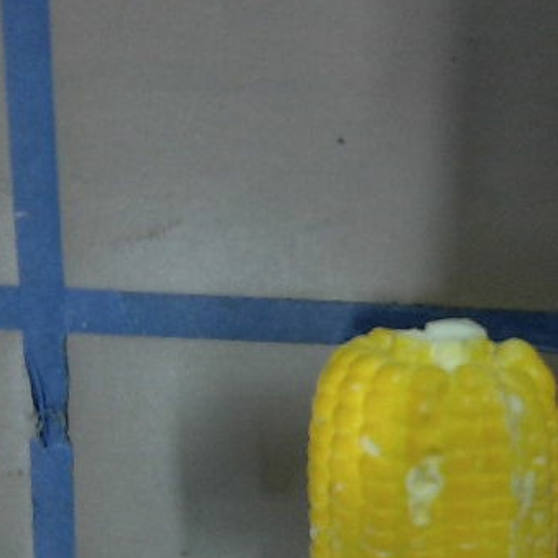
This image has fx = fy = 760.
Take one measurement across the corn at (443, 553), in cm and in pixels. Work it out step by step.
True span ≈ 4.7 cm
Edge pixels: (311, 553), (555, 553)
Span in pixels = 555 − 311 = 244 px
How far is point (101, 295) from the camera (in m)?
0.17
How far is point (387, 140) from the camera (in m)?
0.16
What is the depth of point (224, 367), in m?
0.17
